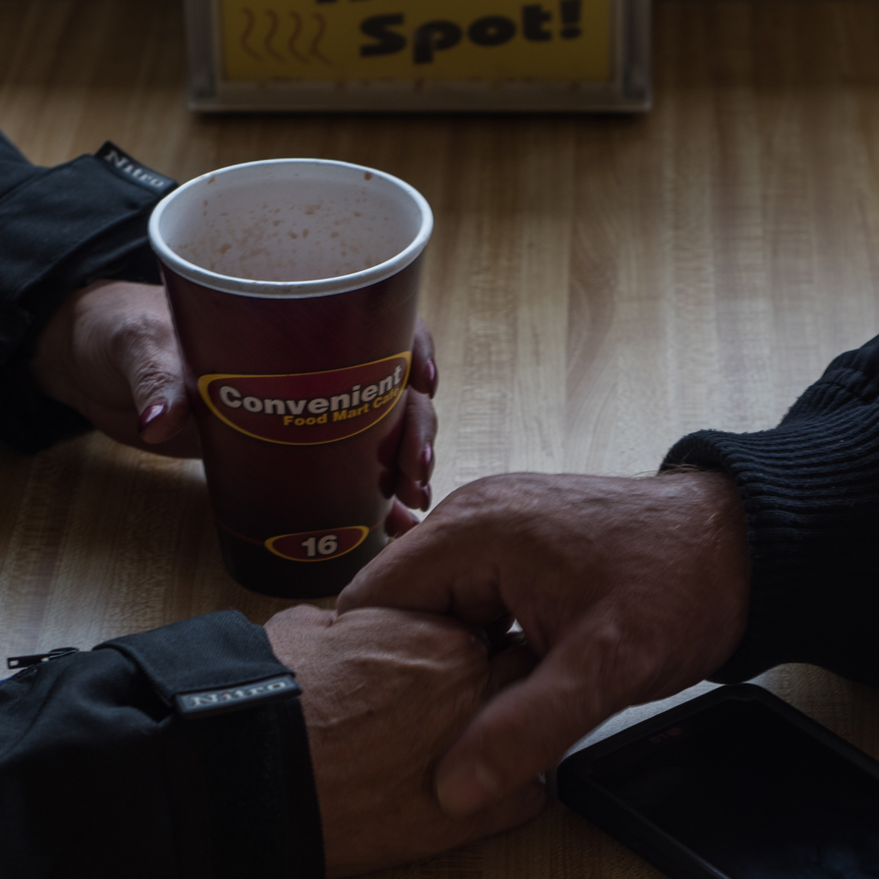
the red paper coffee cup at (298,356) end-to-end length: 14 cm
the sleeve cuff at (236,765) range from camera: 75 cm
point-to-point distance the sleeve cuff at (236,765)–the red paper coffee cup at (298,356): 13 cm
